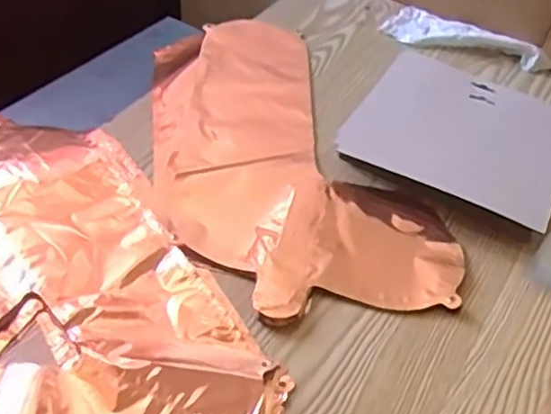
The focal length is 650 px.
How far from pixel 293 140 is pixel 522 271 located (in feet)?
0.813

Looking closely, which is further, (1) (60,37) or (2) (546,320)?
(1) (60,37)

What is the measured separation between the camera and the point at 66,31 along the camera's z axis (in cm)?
106.1

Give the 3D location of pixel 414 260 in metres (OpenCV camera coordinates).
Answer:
(0.118, 0.045, 0.542)

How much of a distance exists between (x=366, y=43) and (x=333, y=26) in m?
0.051

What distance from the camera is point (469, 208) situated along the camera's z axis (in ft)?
1.946

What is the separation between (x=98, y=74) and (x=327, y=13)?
0.973 feet

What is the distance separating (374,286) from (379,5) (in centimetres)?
46.7

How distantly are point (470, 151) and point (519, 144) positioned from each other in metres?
0.048

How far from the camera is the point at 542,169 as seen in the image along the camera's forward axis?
1.941ft

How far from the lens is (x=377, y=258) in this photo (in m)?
0.542

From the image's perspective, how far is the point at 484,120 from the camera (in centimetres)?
64.0

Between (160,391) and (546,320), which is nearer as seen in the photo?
(160,391)

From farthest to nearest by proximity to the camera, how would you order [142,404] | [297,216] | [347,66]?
[347,66], [297,216], [142,404]

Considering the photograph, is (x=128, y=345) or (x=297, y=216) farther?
(x=297, y=216)

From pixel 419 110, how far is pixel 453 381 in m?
0.285

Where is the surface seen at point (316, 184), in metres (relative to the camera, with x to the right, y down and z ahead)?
(0.039, -0.022, 0.599)

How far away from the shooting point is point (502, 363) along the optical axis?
1.591 feet

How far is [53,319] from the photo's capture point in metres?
0.482

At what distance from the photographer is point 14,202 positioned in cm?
54.9

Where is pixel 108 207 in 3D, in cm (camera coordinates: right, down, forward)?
(-14.1, 0.0, 55.3)

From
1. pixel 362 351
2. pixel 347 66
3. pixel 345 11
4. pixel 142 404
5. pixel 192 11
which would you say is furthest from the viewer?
pixel 192 11

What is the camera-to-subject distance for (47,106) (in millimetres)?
706
